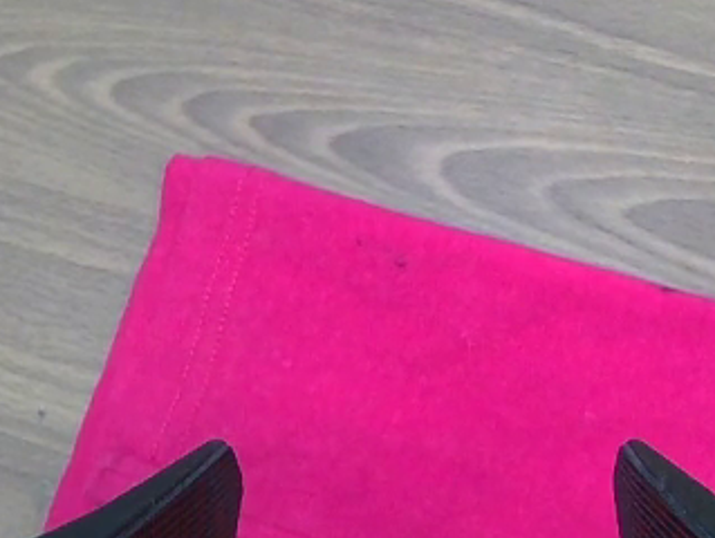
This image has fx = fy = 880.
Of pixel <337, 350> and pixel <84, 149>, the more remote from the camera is pixel <84, 149>.
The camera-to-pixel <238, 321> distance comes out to 26.8 cm.
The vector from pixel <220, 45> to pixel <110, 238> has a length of 7.1 cm.
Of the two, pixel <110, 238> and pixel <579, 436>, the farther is pixel <110, 238>.
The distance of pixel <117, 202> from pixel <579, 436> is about 16.1 cm.
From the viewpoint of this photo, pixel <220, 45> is 29.7 cm away.
